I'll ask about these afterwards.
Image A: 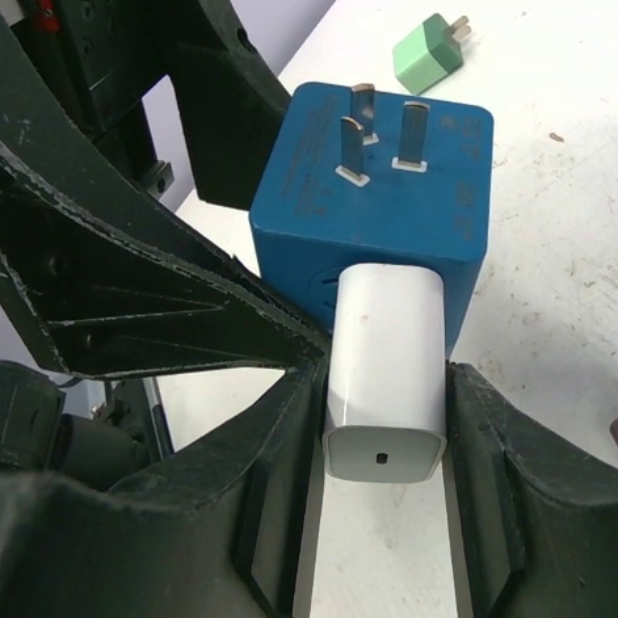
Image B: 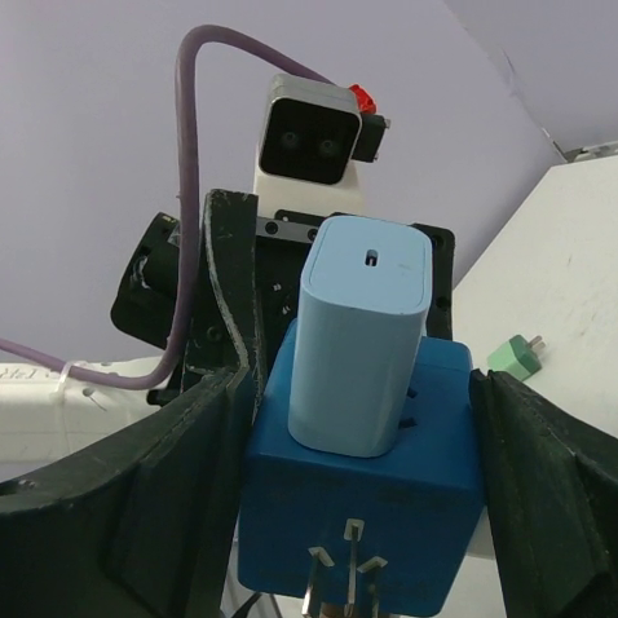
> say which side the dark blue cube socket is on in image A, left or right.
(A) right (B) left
(A) right
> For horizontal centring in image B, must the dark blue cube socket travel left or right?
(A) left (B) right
(A) left
